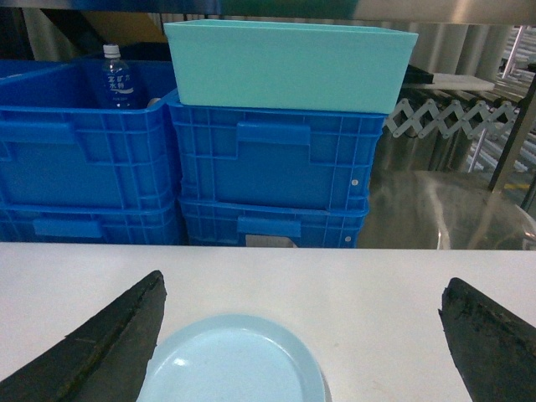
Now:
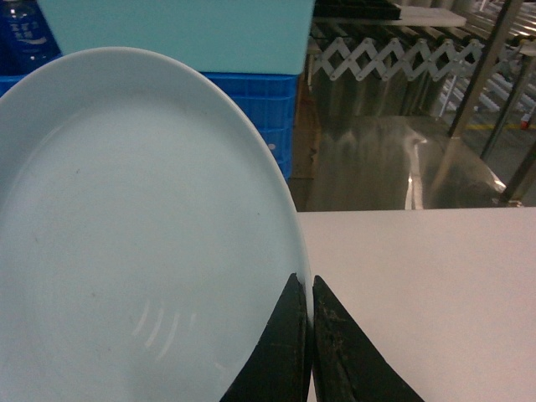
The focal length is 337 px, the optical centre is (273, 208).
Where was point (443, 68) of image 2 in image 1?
[477, 127]
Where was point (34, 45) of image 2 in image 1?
[123, 94]
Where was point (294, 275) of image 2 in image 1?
on the gripper
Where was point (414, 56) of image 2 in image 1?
[448, 116]
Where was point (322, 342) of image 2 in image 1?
on the gripper
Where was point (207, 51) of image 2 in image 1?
[310, 91]
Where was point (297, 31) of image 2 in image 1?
[396, 74]
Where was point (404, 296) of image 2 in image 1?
hidden
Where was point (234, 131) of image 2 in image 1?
moved
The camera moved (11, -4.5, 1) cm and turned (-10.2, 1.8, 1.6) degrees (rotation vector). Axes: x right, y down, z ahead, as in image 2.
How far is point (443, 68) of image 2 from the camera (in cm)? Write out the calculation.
In image 1: (477, 127)
Lens distortion: small
Without the rotation = (477, 127) rotated by (10.2, -1.8, -1.6) degrees = (472, 56)
Parallax in x = 472 - 443 = 29 px
Pixels from centre = 472 - 273 = 199 px
Depth = (focal length * move right - pixels from centre * move ahead) / parallax = (337 * 11 - 199 * 1) / 29 = (3707 - 199) / 29 = 3508 / 29 = 121.0 cm
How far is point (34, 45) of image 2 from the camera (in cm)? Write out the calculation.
In image 1: (123, 94)
Lens distortion: small
Without the rotation = (123, 94) rotated by (10.2, -1.8, -1.6) degrees = (93, 25)
Parallax in x = 93 - 34 = 59 px
Pixels from centre = 93 - 273 = -180 px
Depth = (focal length * move right - pixels from centre * move ahead) / parallax = (337 * 11 - (-180) * 1) / 59 = (3707 - (-180)) / 59 = 3887 / 59 = 65.9 cm
